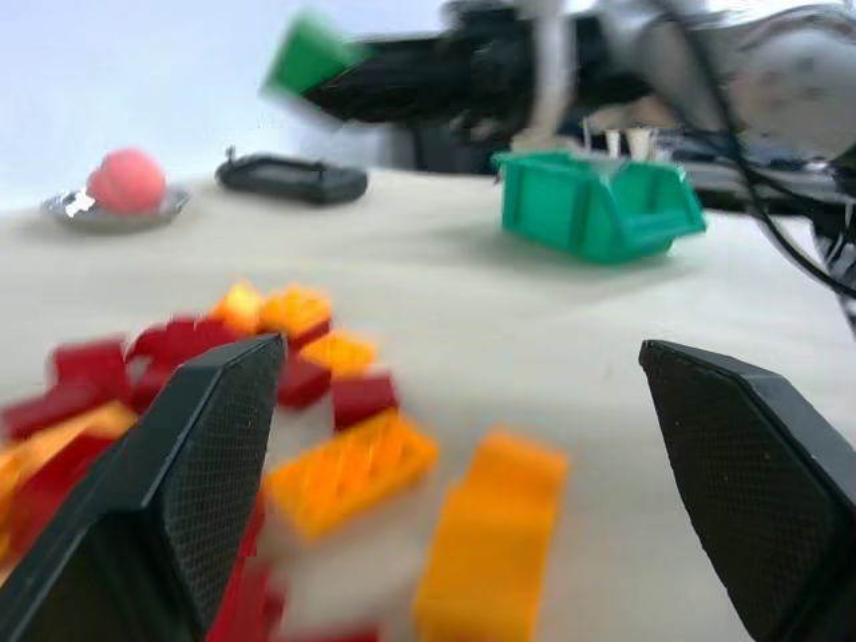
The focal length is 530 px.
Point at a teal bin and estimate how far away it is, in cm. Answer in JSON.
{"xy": [613, 210], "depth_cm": 45.2}
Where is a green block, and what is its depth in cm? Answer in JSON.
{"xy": [313, 54], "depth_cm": 22.3}
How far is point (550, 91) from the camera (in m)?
0.243
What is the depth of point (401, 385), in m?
0.297
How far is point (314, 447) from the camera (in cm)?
24.0
